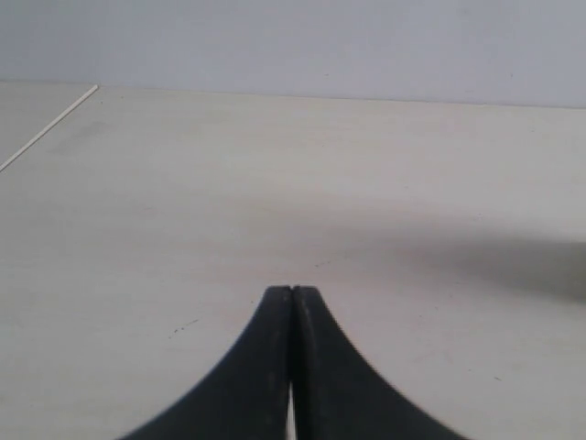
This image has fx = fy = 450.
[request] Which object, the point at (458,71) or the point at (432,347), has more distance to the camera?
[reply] the point at (458,71)
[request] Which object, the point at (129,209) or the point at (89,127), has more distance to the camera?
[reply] the point at (89,127)
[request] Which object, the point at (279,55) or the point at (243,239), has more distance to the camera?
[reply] the point at (279,55)
